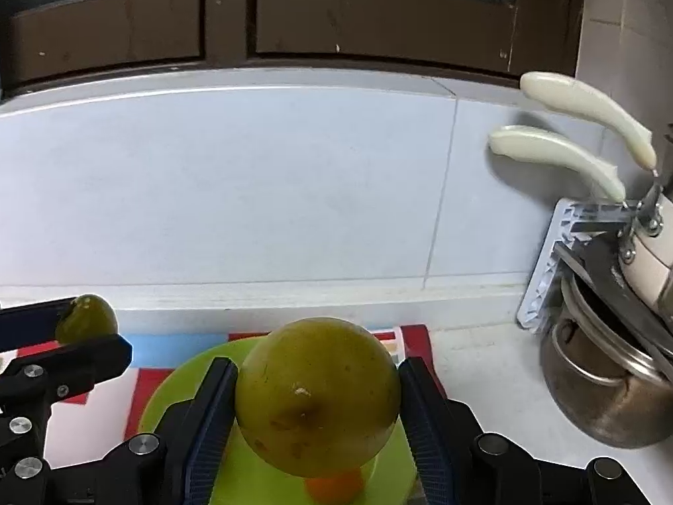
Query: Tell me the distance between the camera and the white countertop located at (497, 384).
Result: It's about 14.4 inches away.
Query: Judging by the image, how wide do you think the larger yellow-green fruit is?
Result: I'd put it at 1.7 inches.
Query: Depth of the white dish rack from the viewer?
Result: Roughly 14.6 inches.
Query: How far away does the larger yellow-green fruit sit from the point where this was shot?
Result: Maybe 3.7 inches.
